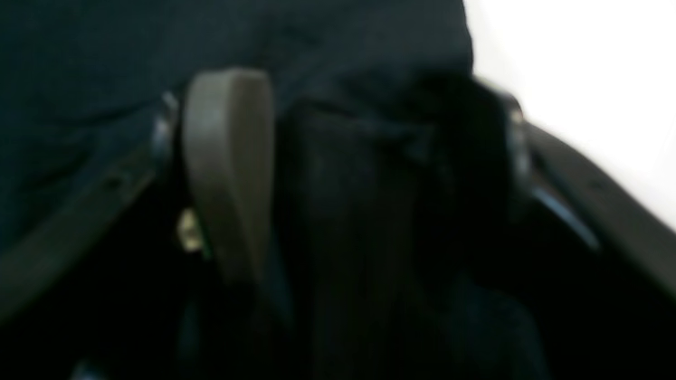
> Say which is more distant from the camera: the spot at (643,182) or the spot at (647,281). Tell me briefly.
The spot at (643,182) is further away.
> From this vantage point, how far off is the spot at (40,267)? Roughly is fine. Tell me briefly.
6 centimetres.
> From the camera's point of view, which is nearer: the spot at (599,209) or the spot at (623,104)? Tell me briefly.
the spot at (599,209)
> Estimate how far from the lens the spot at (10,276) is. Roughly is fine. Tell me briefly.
Estimated at 6 centimetres.
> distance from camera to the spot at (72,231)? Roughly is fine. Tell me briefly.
Estimated at 7 centimetres.
